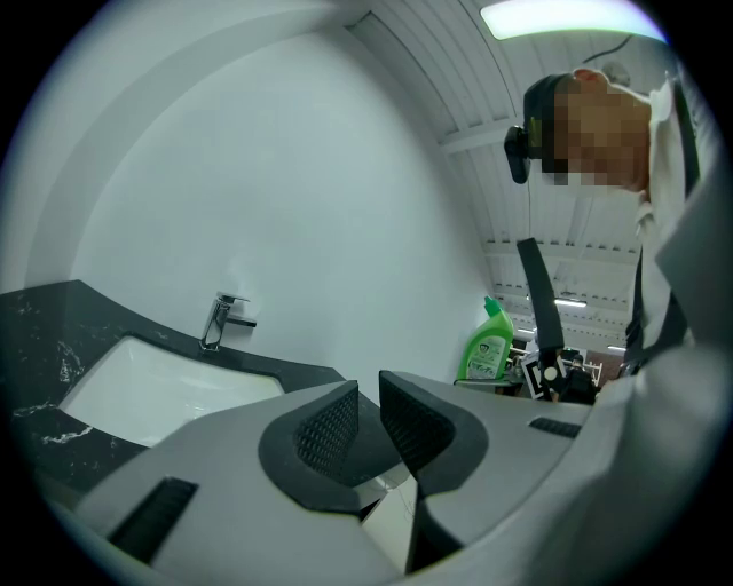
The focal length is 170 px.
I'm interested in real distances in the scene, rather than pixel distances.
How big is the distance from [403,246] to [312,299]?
2.031 ft

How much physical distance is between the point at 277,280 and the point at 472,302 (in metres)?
2.41

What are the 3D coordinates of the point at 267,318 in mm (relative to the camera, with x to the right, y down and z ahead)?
(-352, 98, 547)

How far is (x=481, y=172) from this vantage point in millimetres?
1403

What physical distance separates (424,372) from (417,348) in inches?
14.20

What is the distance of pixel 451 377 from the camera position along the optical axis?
207.9 centimetres

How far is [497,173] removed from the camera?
1.32 metres

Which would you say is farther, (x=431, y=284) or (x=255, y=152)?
(x=431, y=284)

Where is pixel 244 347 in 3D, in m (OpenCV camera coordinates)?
(-0.422, 0.194, 0.498)

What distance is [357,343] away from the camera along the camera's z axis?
845 mm

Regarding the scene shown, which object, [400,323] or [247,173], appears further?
[400,323]

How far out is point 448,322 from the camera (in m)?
1.63

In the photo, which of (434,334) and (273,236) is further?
(434,334)

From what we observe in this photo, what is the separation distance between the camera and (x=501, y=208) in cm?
169.7

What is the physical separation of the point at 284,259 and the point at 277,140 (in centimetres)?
44.2

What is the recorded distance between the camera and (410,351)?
3.945ft

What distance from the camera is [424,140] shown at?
103.4cm
